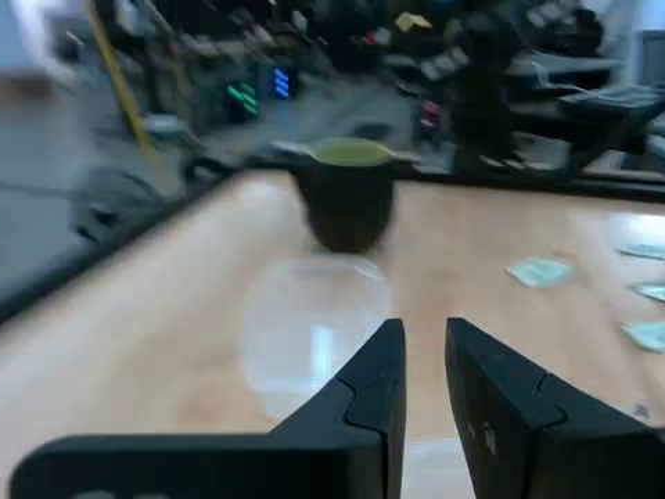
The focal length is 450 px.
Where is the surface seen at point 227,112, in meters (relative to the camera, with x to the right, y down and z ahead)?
(-0.971, -1.285, 4.359)

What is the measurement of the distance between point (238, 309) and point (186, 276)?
84 millimetres

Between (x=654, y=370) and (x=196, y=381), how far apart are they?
13.11 inches

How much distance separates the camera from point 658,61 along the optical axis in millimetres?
1572

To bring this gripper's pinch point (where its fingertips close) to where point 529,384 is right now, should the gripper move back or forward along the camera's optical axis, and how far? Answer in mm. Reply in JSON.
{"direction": "back", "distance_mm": 40}

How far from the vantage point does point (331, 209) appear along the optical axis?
0.455 metres

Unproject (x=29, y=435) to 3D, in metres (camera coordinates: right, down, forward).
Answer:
(-0.178, 0.111, 0.283)

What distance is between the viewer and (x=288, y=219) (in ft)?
1.901

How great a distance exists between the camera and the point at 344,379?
75mm

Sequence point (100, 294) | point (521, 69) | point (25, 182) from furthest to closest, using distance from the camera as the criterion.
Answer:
point (25, 182)
point (521, 69)
point (100, 294)

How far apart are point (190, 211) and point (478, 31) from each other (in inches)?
16.22

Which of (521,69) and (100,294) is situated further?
(521,69)

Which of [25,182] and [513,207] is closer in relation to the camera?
[513,207]

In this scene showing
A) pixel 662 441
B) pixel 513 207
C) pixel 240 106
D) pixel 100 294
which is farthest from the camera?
pixel 240 106

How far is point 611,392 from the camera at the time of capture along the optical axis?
0.954ft

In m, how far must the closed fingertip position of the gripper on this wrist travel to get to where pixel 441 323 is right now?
0.275

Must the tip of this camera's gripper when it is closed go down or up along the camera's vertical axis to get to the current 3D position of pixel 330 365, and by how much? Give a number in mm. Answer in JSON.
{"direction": "down", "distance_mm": 64}

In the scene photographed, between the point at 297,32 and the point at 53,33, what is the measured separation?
2315 millimetres

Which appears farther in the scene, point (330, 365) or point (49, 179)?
point (49, 179)

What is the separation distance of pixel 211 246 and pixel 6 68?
5.400m

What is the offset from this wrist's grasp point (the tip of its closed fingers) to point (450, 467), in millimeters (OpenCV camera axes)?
(45, 104, 139)

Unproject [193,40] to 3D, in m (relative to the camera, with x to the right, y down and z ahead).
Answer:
(-1.183, -1.791, 3.995)

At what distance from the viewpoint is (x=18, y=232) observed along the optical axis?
2.486m

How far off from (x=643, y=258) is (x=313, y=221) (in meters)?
0.370

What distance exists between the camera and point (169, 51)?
3852 mm

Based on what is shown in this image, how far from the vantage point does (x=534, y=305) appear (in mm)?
389

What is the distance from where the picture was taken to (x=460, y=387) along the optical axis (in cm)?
8.8
